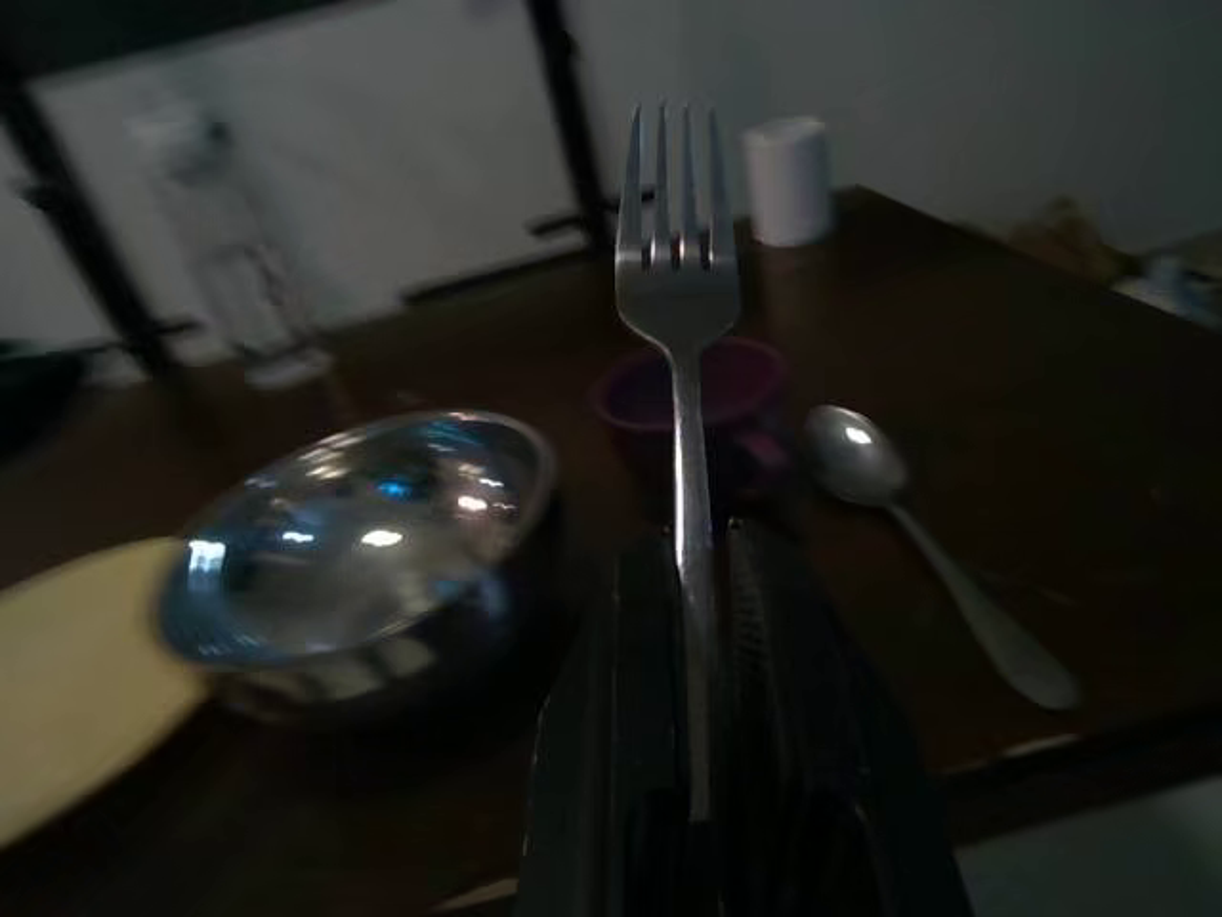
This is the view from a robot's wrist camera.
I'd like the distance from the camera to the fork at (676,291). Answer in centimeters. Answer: 14.2 centimeters.
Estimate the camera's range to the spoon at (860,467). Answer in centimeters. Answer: 36.0 centimeters.
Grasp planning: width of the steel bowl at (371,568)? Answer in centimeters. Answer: 15.6 centimeters.
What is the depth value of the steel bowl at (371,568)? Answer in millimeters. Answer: 346 millimeters.
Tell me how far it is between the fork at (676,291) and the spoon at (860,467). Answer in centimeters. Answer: 24.5 centimeters.
